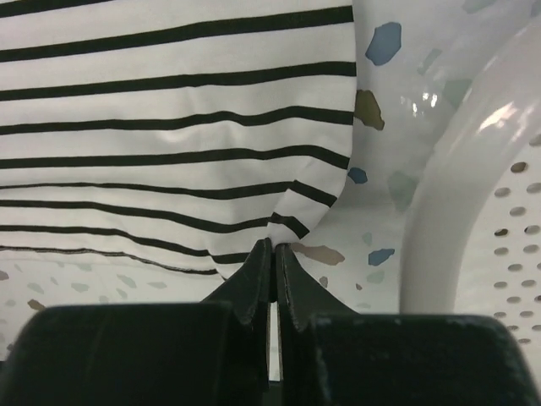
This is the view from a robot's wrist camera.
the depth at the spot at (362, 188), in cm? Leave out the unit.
16.1
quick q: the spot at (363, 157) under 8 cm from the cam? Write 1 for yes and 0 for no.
0
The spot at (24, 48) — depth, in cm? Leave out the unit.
15.9
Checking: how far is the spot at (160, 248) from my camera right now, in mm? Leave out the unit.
202
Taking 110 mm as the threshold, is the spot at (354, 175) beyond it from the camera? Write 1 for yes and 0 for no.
1
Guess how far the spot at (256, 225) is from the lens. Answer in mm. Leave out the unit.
177
